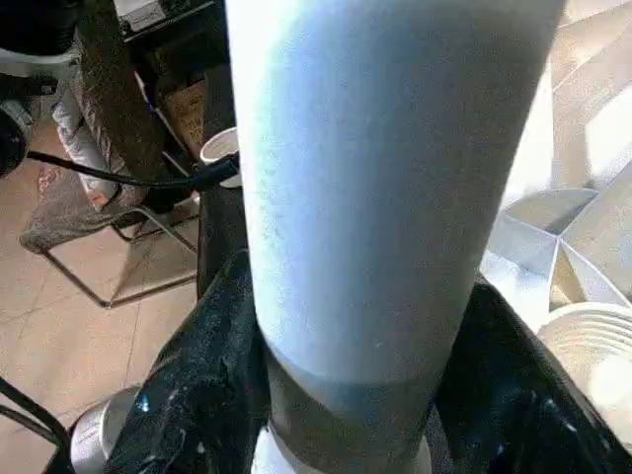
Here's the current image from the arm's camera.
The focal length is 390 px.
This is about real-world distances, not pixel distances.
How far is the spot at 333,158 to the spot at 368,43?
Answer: 1.3 centimetres
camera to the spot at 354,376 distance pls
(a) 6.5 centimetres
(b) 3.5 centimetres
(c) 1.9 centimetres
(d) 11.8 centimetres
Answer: (a)
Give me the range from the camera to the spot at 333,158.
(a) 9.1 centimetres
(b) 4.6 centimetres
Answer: (b)
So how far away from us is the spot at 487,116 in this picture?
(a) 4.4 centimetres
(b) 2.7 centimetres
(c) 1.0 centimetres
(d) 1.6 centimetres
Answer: (a)
